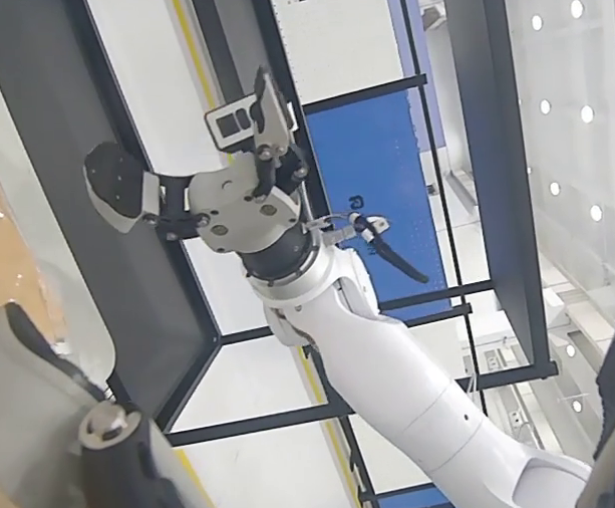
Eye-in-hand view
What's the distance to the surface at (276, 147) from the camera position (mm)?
323
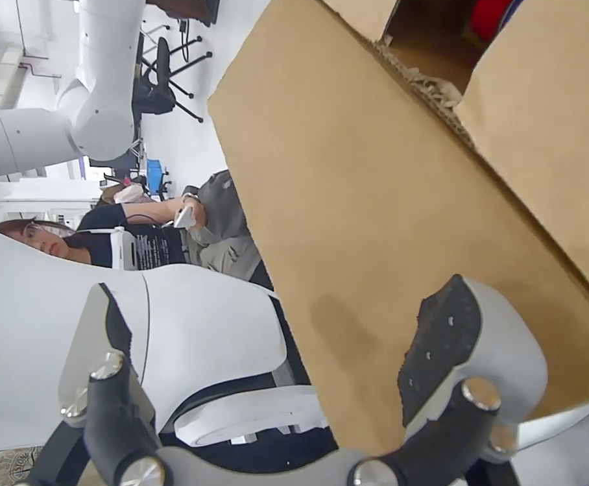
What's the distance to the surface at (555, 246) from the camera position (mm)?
103
